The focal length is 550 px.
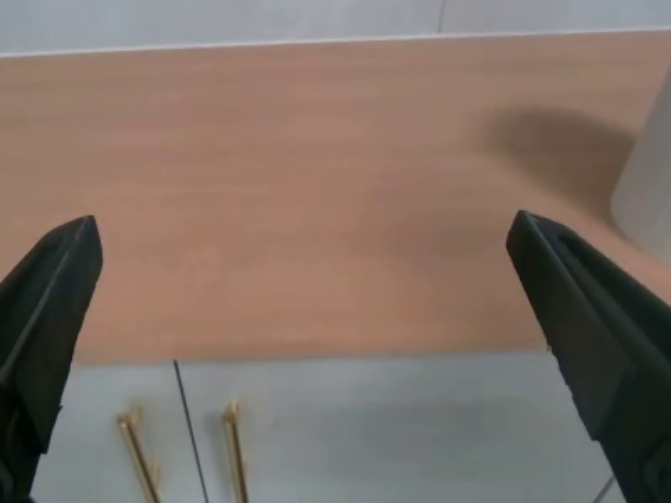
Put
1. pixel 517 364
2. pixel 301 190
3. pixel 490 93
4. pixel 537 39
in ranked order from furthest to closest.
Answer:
pixel 537 39 > pixel 490 93 > pixel 301 190 > pixel 517 364

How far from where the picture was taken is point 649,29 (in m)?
0.902

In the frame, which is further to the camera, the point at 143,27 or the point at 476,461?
the point at 143,27

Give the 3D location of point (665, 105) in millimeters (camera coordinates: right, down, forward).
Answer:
(239, -107, 427)

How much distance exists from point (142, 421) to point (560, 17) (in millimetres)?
820

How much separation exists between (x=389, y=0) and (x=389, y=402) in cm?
61.2

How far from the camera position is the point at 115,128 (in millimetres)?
591

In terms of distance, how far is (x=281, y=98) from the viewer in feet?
2.198

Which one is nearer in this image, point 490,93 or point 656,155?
point 656,155

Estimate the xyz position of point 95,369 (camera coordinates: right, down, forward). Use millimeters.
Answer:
(-168, 82, 360)

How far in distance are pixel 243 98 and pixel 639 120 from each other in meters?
0.457

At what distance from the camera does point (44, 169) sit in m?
0.519

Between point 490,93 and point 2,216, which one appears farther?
point 490,93

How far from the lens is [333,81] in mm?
717

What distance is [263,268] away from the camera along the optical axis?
423 mm

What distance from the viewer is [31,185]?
49.6cm

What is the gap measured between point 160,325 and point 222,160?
231mm

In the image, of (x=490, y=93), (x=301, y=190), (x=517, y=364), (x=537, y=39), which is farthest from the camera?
(x=537, y=39)

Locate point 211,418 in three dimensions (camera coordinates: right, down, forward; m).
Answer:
(-0.100, 0.133, 0.425)

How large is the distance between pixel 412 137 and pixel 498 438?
0.313 metres

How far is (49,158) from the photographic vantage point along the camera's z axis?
0.537 meters

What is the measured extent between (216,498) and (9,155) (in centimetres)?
42.0

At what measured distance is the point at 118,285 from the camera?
39.7 centimetres
